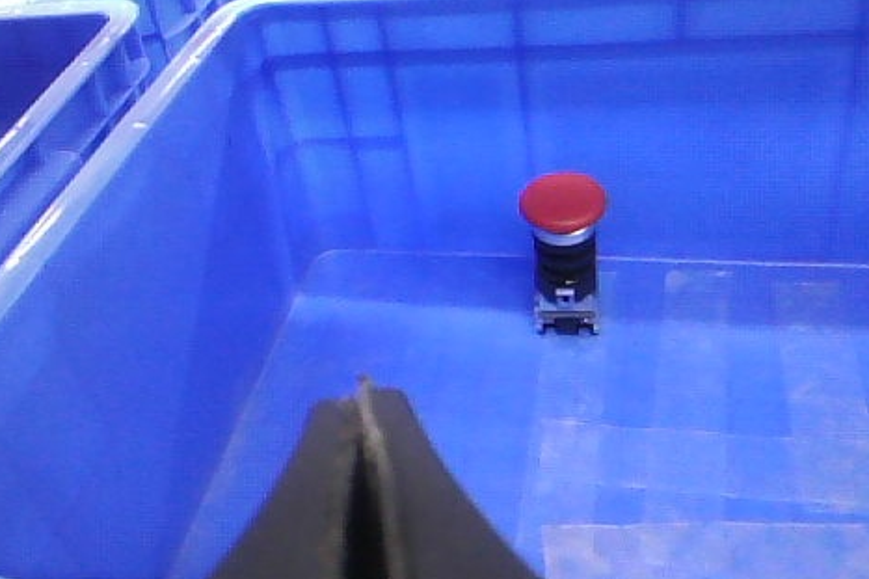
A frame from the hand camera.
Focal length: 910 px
1. What would you say the width of the red button at (561, 201) is?
My estimate is 3.8 cm.
2. Give me the range from the camera to the red button at (561, 201).
I'd estimate 42.1 cm.
3. Please estimate how far the red button at (561, 201) lies from the blue box at (713, 468).
approx 12.9 cm
